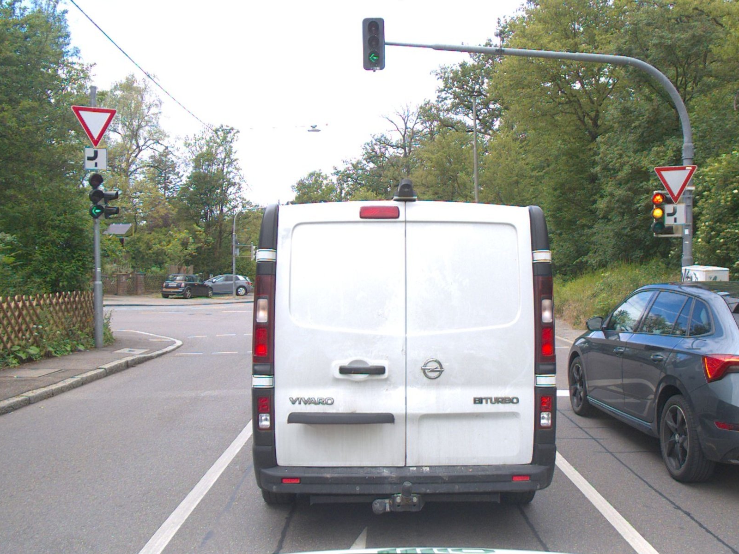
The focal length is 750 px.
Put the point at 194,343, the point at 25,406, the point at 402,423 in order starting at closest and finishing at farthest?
the point at 402,423
the point at 25,406
the point at 194,343

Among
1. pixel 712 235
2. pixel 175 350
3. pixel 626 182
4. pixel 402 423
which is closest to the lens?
pixel 402 423

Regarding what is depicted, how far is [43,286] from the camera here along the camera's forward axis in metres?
15.1

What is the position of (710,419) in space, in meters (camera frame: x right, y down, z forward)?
(2.38, 0.95, 5.12)

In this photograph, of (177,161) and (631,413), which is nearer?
(631,413)

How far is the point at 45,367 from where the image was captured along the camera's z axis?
1189cm

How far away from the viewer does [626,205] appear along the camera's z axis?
76.6 ft

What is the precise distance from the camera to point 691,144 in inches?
853

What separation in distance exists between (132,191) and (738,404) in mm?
55939

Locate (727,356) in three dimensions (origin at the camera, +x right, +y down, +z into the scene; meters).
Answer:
(2.52, 0.53, 5.15)

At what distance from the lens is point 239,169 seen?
67.9 metres

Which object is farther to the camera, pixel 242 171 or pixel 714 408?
pixel 242 171

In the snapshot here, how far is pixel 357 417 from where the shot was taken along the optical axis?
413 cm

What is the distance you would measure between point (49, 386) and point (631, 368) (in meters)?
7.45

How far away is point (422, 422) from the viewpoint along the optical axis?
4.20 meters

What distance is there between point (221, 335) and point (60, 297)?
4704 mm

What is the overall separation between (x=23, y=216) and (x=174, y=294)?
2991 cm

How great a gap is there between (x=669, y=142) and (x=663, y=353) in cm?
1758

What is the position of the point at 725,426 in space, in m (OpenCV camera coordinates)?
(2.43, 0.98, 5.02)

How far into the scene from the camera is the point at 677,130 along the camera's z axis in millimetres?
23950

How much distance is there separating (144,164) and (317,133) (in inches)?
1301

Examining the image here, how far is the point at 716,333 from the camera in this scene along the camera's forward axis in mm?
5388

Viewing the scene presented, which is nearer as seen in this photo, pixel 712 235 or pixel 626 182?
pixel 712 235
